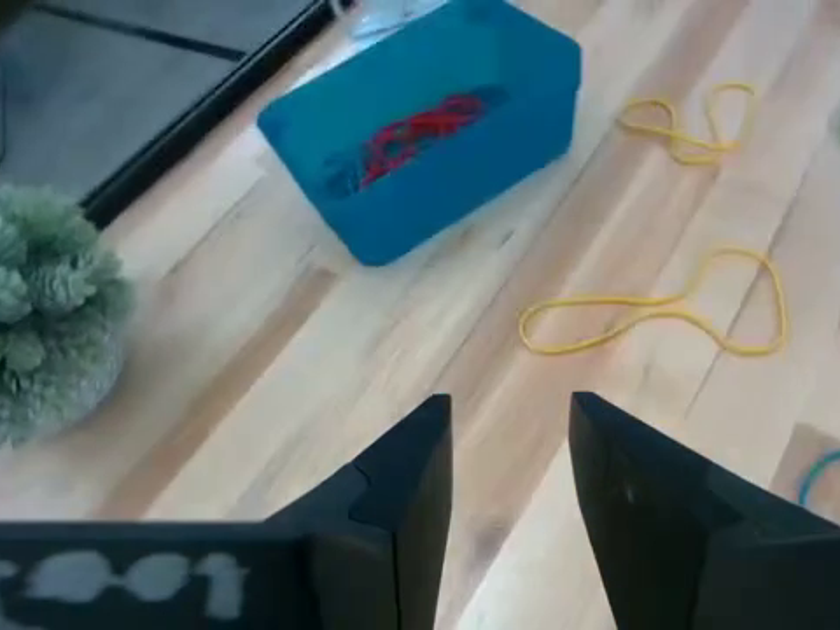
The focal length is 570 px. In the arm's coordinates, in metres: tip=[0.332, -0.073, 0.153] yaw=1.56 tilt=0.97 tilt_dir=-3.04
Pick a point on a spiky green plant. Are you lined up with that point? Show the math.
Spiky green plant: pixel (14, 289)
Going straight down, the gripper lands at: (552, 583)
Error right in the image ≈ -0.228 m
Error up in the image ≈ 0.112 m
Image right, in the arm's axes = (cos(yaw), sin(yaw)) = (cos(1.56), sin(1.56)) = (0.011, 1.000)
Image up, in the arm's axes = (-sin(yaw), cos(yaw)) = (-1.000, 0.011)
Move = error right · image right + error up · image up = -0.228 · (0.011, 1.000) + 0.112 · (-1.000, 0.011) = (-0.115, -0.227) m
Target = tip + move = (0.332, -0.073) + (-0.115, -0.227) = (0.217, -0.300) m
Distance to move = √((-0.115)² + (-0.227)²) = 0.254 m
Lined up (within 0.02 m)? 0.254 ≥ 0.02, so no
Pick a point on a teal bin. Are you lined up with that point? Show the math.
Teal bin: pixel (478, 49)
Going straight down, the gripper lands at: (552, 583)
Error right in the image ≈ -0.019 m
Error up in the image ≈ 0.348 m
Image right, in the arm's axes = (cos(yaw), sin(yaw)) = (cos(1.56), sin(1.56)) = (0.011, 1.000)
Image up, in the arm's axes = (-sin(yaw), cos(yaw)) = (-1.000, 0.011)
Move = error right · image right + error up · image up = -0.019 · (0.011, 1.000) + 0.348 · (-1.000, 0.011) = (-0.348, -0.015) m
Target = tip + move = (0.332, -0.073) + (-0.348, -0.015) = (-0.016, -0.088) m
Distance to move = √((-0.348)² + (-0.015)²) = 0.348 m
Lined up (within 0.02 m)? 0.348 ≥ 0.02, so no
